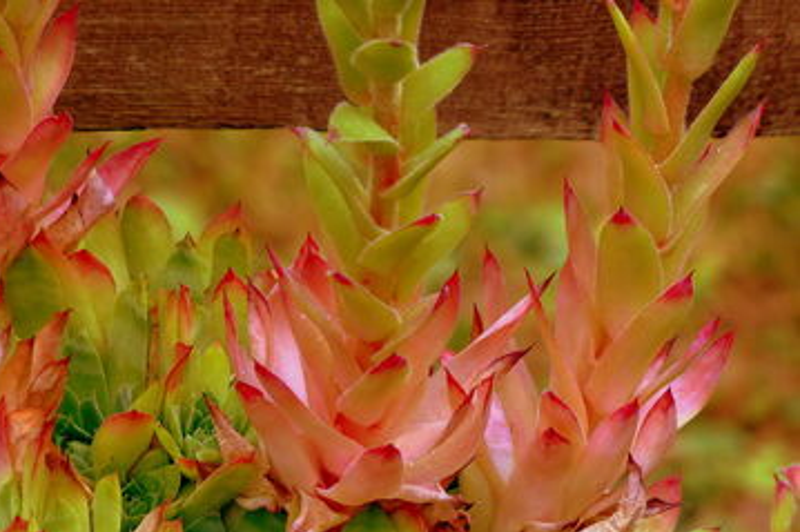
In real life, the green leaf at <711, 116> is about 0.03m long.
